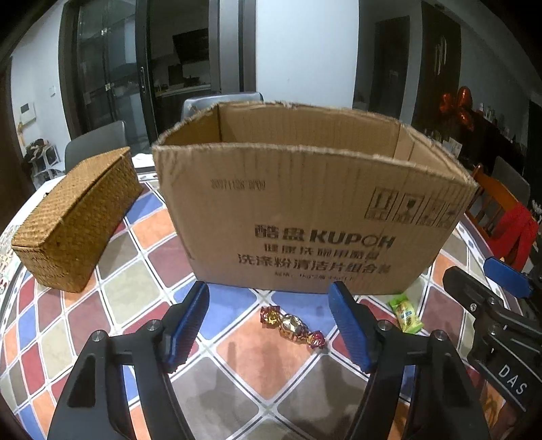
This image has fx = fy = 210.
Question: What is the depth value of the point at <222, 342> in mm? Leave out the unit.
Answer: 167

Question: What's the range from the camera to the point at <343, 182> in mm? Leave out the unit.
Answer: 109

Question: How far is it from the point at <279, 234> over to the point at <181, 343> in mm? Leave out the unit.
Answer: 95

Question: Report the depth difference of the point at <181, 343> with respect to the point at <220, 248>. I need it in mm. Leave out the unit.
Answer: -91

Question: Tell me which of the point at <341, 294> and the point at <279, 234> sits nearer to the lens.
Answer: point at <341, 294>

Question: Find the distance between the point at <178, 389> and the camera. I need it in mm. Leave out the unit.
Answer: 128

